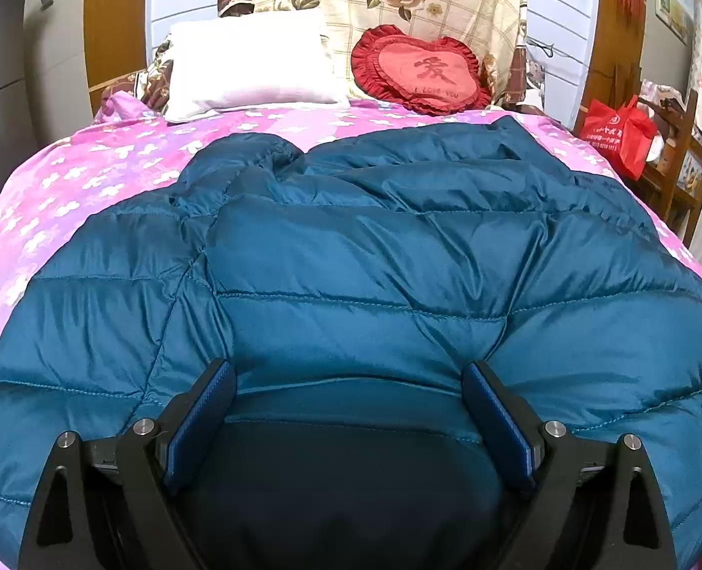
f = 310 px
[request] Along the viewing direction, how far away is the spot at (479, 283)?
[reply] approx. 0.119 metres
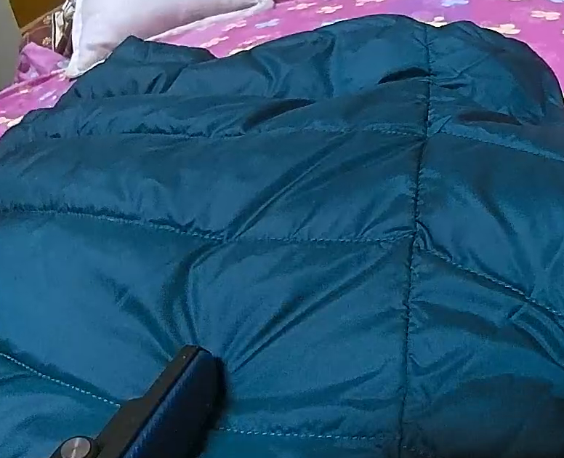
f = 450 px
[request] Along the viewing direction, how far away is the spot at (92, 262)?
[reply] approx. 0.152 metres
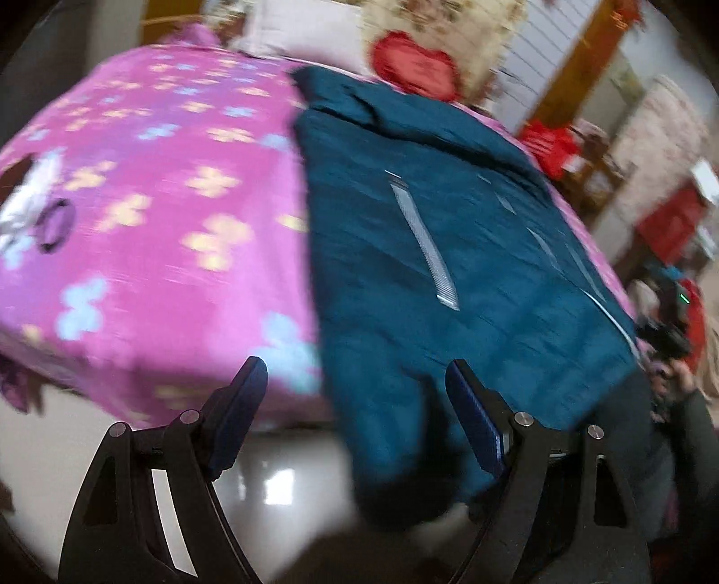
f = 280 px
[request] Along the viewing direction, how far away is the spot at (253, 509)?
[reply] approx. 0.093 metres
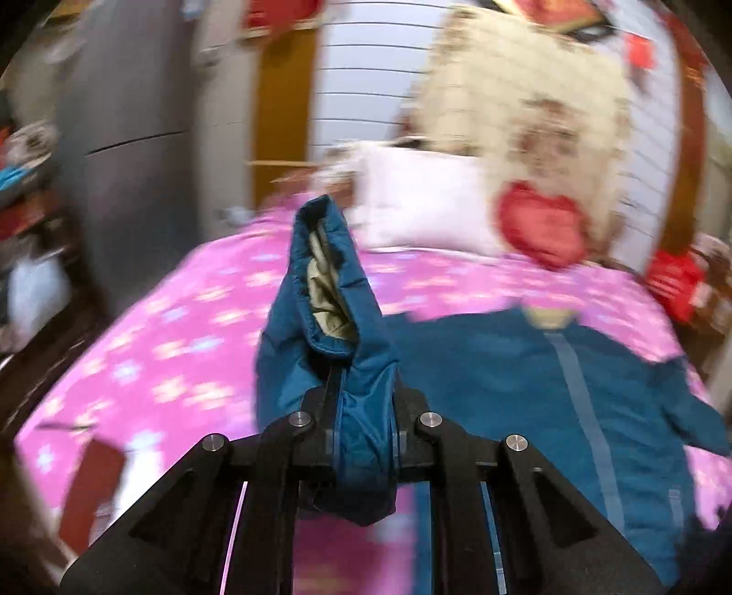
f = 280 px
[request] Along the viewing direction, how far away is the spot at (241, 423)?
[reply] approx. 0.288 metres
